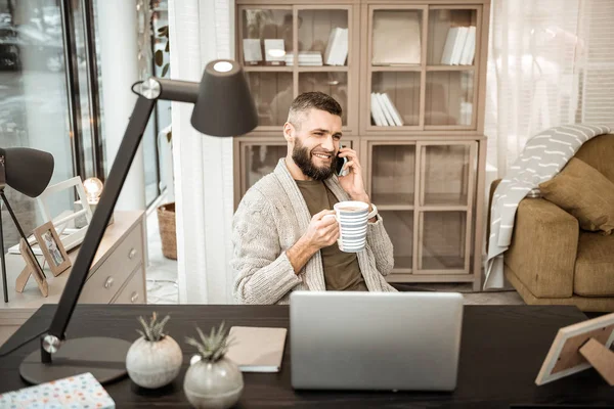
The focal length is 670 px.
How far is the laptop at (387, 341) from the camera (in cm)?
123.3
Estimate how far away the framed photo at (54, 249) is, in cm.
220.5
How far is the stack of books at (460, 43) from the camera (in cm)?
360.9
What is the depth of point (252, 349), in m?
1.45
